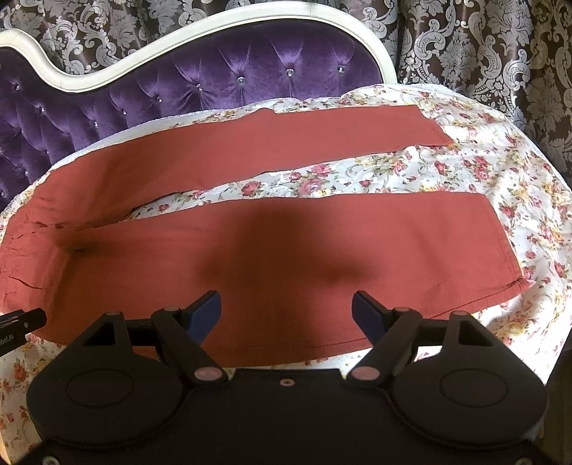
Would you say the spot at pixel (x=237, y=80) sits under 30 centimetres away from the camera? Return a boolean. false
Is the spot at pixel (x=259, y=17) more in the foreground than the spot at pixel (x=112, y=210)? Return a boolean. false
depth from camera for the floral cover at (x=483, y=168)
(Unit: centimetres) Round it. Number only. 32
